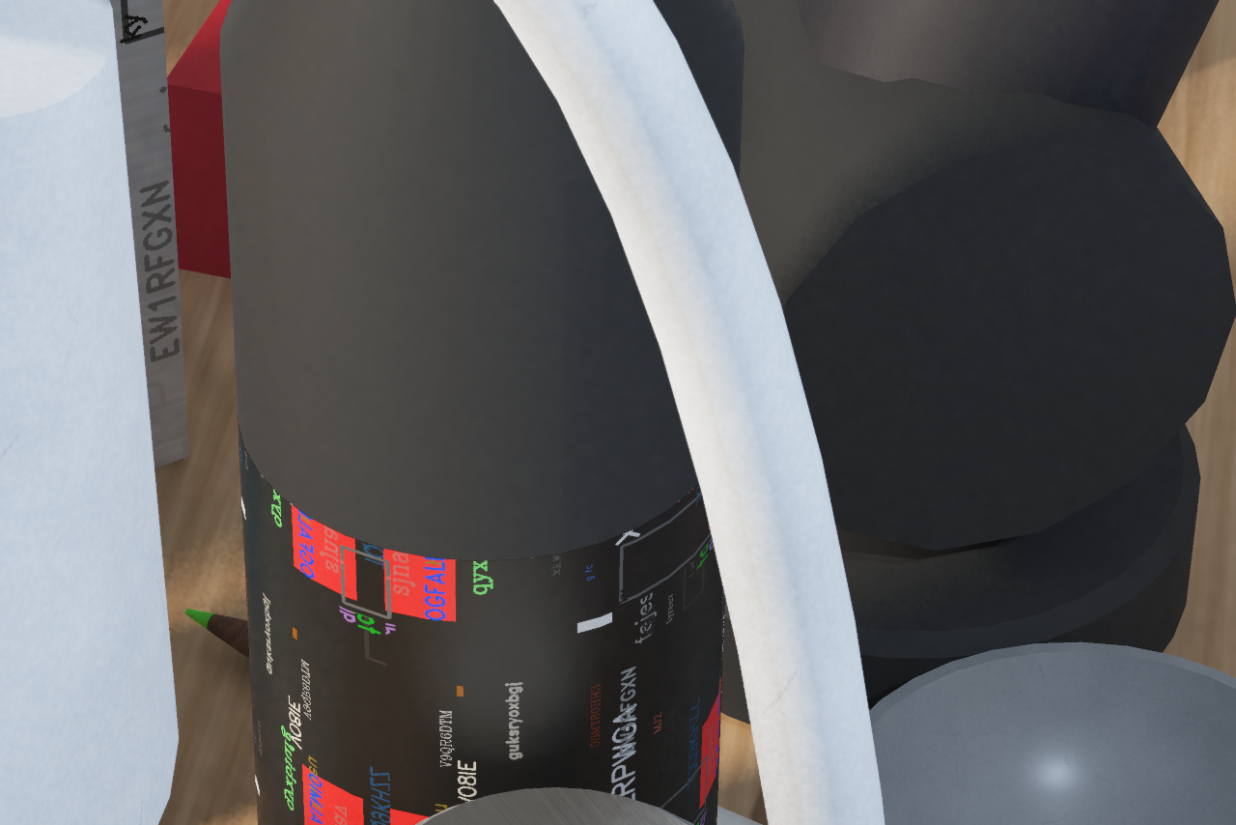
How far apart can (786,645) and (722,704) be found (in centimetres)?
50.9

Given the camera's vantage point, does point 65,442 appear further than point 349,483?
No

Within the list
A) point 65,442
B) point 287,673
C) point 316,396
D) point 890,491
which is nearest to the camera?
point 65,442

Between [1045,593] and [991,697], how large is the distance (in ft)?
0.091

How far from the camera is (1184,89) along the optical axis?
1157 millimetres

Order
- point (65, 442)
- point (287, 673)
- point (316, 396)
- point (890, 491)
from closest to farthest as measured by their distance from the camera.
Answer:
point (65, 442) → point (316, 396) → point (287, 673) → point (890, 491)

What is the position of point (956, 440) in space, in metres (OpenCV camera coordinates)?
(0.069, 0.006, 0.911)

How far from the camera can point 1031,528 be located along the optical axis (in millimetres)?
931

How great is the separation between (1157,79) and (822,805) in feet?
1.496

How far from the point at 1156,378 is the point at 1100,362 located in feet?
0.047

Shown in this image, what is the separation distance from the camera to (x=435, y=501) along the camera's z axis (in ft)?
2.476

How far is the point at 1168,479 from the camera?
3.194 ft

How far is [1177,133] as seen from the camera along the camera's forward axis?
1.141 meters

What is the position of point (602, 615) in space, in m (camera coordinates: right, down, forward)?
(-0.003, 0.035, 0.776)

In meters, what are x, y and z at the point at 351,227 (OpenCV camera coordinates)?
(-0.043, -0.030, 0.725)

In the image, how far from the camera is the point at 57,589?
43.8cm

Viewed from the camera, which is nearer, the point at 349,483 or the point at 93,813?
the point at 93,813

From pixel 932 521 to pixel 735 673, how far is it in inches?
2.29

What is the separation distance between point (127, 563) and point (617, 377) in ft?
0.984

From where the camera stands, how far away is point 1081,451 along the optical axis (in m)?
0.922

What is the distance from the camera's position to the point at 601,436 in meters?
0.752

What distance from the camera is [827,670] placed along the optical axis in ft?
1.483
